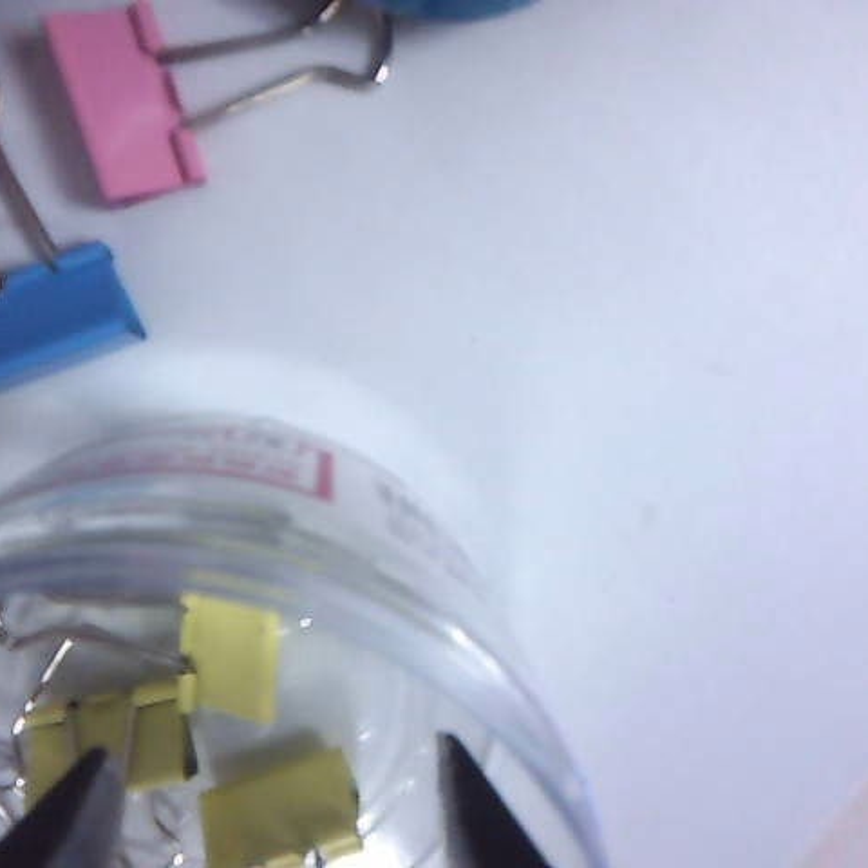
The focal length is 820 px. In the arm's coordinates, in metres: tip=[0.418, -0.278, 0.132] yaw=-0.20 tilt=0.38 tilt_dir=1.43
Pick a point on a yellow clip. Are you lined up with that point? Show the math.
Yellow clip: pixel (283, 809)
Spot straight below the gripper: (307, 634)
Error right in the image ~ -0.002 m
Error up in the image ~ -0.028 m
Image right, in the arm's axes = (cos(yaw), sin(yaw)) = (cos(-0.20), sin(-0.20)) = (0.980, -0.199)
Image up, in the arm's axes = (-sin(yaw), cos(yaw)) = (0.199, 0.980)
Move = error right * image right + error up * image up = -0.002 * (0.980, -0.199) + (-0.028) * (0.199, 0.980) = (-0.008, -0.027) m
Goal = tip + move = (0.418, -0.278) + (-0.008, -0.027) = (0.410, -0.305) m
Distance to move = sqrt((-0.008)**2 + (-0.027)**2) = 0.028 m
Lined up (within 0.02 m)? 0.028 >= 0.02, so no
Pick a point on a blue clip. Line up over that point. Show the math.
Blue clip: pixel (46, 317)
Spot straight below the gripper: (307, 634)
Error right in the image ~ -0.038 m
Error up in the image ~ 0.050 m
Image right, in the arm's axes = (cos(yaw), sin(yaw)) = (cos(-0.20), sin(-0.20)) = (0.980, -0.199)
Image up, in the arm's axes = (-sin(yaw), cos(yaw)) = (0.199, 0.980)
Move = error right * image right + error up * image up = -0.038 * (0.980, -0.199) + 0.050 * (0.199, 0.980) = (-0.027, 0.057) m
Goal = tip + move = (0.418, -0.278) + (-0.027, 0.057) = (0.391, -0.221) m
Distance to move = sqrt((-0.027)**2 + 0.057**2) = 0.063 m
Lined up before the move (within 0.02 m)? 0.063 >= 0.02, so no
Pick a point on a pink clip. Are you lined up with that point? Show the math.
Pink clip: pixel (134, 103)
Spot straight below the gripper: (307, 634)
Error right in the image ~ -0.024 m
Error up in the image ~ 0.080 m
Image right, in the arm's axes = (cos(yaw), sin(yaw)) = (cos(-0.20), sin(-0.20)) = (0.980, -0.199)
Image up, in the arm's axes = (-sin(yaw), cos(yaw)) = (0.199, 0.980)
Move = error right * image right + error up * image up = -0.024 * (0.980, -0.199) + 0.080 * (0.199, 0.980) = (-0.008, 0.083) m
Goal = tip + move = (0.418, -0.278) + (-0.008, 0.083) = (0.410, -0.195) m
Distance to move = sqrt((-0.008)**2 + 0.083**2) = 0.083 m
Lined up (within 0.02 m)? 0.083 >= 0.02, so no
